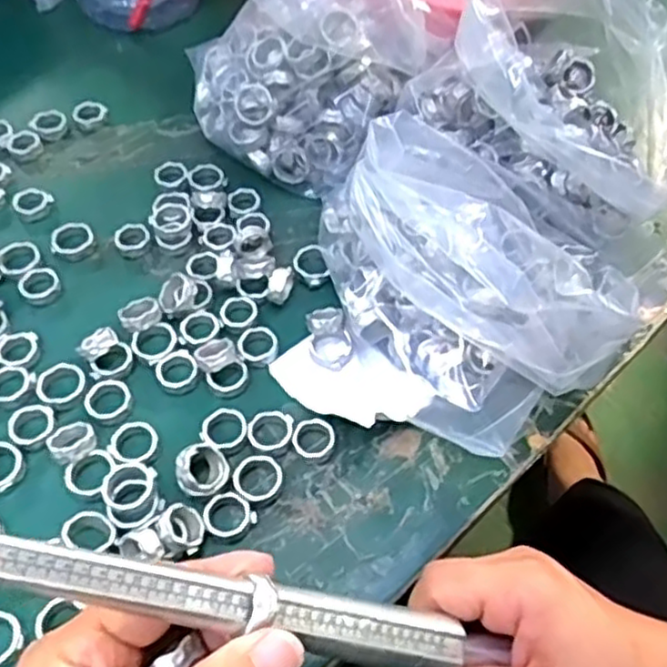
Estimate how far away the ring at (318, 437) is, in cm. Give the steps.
Edges: (291, 439), (335, 439)
Real size ≈ 2.1 cm
Size in pixels = 335 − 291 = 44 px
Focal length ≈ 710 px
Distance = focal length × real size / size in pixels = 710 × 2.1 / 44 = 33.9 cm
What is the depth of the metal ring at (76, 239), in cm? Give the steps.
Edges: (50, 241), (96, 241)
Real size ≈ 2.6 cm
Size in pixels = 96 − 50 = 46 px
Distance = focal length × real size / size in pixels = 710 × 2.6 / 46 = 40.1 cm
